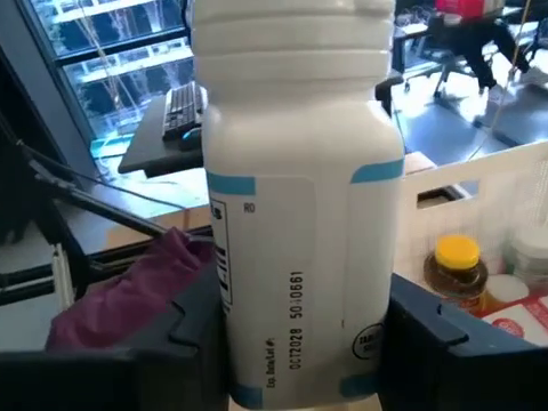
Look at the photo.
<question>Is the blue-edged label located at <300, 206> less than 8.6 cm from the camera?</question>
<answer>Yes.</answer>
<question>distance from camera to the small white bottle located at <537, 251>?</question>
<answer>Roughly 45.9 cm.</answer>
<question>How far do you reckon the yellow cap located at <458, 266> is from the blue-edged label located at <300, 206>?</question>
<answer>Roughly 43.6 cm.</answer>
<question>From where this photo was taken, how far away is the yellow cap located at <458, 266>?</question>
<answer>Roughly 44.1 cm.</answer>
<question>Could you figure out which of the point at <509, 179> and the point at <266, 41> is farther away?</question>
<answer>The point at <509, 179>.</answer>
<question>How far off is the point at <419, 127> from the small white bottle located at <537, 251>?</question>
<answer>Roughly 272.5 cm.</answer>
